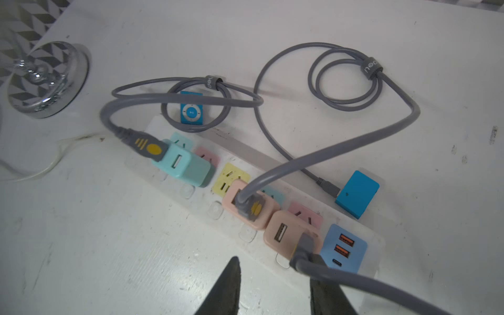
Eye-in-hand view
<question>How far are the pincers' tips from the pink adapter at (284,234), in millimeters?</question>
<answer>31 millimeters from the fingertips.</answer>
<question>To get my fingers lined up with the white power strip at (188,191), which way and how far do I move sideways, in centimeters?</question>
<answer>8.8 centimeters to the left or so.</answer>
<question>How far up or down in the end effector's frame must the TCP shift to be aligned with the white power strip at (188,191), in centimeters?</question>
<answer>Go 2.4 centimeters down.</answer>
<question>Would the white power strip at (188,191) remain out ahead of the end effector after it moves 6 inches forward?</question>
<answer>nope</answer>
